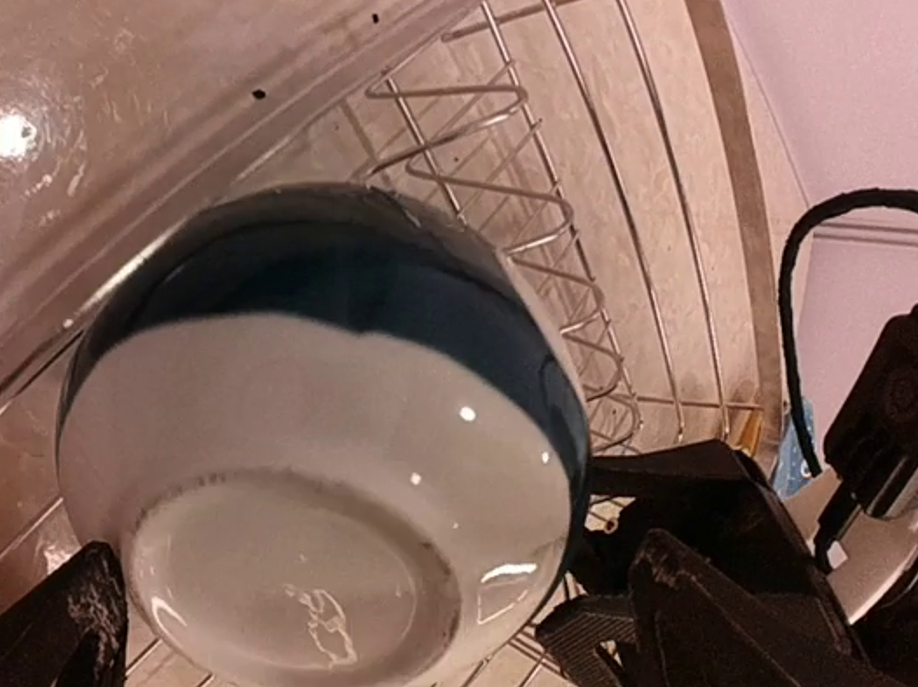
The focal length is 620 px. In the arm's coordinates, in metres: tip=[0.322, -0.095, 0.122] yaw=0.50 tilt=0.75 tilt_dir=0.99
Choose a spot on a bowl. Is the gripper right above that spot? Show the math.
Bowl: at (321, 440)
Where the gripper would land: (376, 576)
Gap right in the image ≈ -0.014 m
Gap up in the image ≈ 0.031 m
Image right, in the arm's axes = (cos(yaw), sin(yaw)) = (cos(0.50), sin(0.50)) = (0.878, 0.479)
Image up, in the arm's axes = (-sin(yaw), cos(yaw)) = (-0.479, 0.878)
Move = gap right · image right + gap up · image up = -0.014 · (0.878, 0.479) + 0.031 · (-0.479, 0.878) = (-0.027, 0.021) m
Goal = tip + move = (0.322, -0.095) + (-0.027, 0.021) = (0.295, -0.074) m
Distance to move = √((-0.027)² + 0.021²) = 0.034 m
Lined up (within 0.02 m)? 0.034 ≥ 0.02, so no
